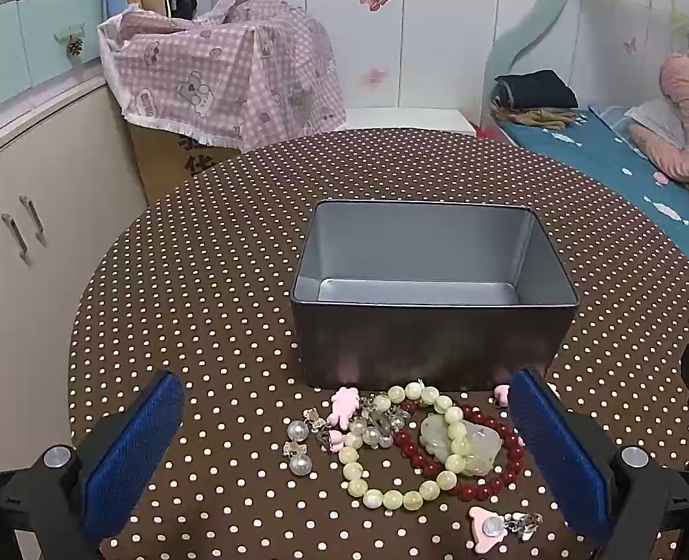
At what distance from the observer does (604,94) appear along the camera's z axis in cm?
148.2

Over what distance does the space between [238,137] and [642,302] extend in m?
0.940

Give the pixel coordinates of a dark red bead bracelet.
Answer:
(485, 465)

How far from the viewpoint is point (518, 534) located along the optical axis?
0.494 feet

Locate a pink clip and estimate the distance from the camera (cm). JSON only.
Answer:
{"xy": [487, 527], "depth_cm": 15.2}

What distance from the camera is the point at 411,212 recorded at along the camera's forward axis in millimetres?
255

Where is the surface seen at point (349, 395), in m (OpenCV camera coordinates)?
(0.002, 0.064, 0.217)

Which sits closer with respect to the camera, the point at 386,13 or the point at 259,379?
the point at 259,379

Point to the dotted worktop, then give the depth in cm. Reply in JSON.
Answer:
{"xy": [233, 280], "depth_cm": 30.2}

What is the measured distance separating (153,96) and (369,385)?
1.037 m

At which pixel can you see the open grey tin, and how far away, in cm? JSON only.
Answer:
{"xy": [433, 280], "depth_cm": 29.0}

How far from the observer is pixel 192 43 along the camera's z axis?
2.736ft

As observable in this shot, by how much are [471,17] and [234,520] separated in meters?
1.807

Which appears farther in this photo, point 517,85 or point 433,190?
point 517,85

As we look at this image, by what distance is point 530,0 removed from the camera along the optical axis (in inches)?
50.05

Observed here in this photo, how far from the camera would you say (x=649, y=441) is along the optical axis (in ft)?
0.575

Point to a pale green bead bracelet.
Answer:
[401, 449]

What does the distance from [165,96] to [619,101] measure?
1952 millimetres

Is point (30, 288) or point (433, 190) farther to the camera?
point (30, 288)

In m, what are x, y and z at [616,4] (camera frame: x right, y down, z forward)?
(1.249, -1.242, 1.184)

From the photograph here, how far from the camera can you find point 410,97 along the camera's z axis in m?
1.631

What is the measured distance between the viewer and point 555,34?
4.410ft
